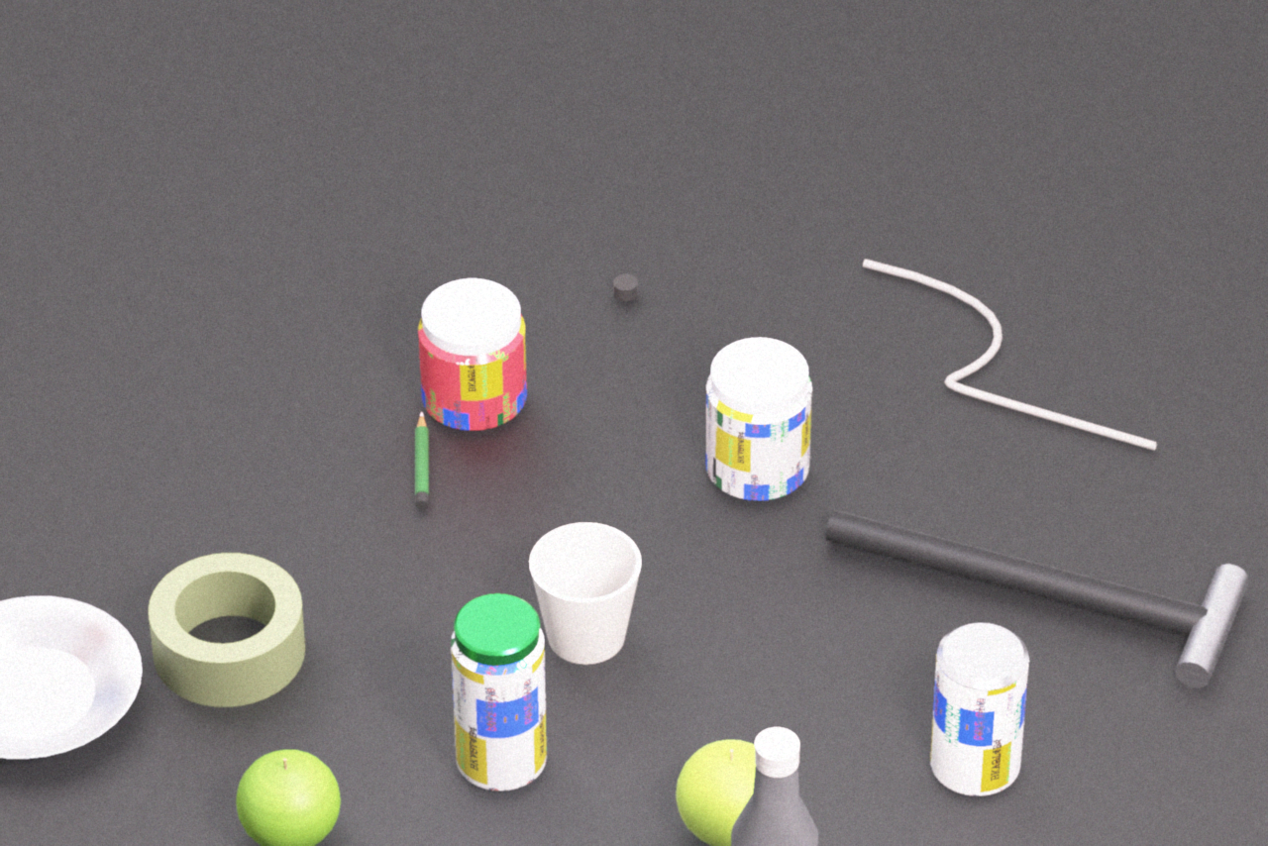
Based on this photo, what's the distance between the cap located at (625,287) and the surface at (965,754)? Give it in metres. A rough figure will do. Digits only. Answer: 0.6
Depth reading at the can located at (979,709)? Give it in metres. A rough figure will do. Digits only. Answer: 3.4
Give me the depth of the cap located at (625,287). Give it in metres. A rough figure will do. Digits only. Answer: 3.8
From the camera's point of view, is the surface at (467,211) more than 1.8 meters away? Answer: Yep
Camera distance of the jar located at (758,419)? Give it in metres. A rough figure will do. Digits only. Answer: 3.6
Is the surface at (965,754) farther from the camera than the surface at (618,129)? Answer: Nope
